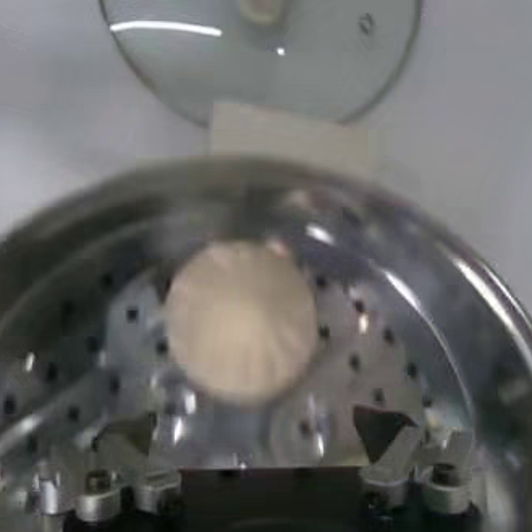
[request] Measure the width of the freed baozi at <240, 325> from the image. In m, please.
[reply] 0.071
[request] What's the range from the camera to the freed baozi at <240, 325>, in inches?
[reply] 9.3
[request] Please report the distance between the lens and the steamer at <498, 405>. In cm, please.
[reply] 24.5
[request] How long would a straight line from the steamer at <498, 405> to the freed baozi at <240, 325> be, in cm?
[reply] 12.6
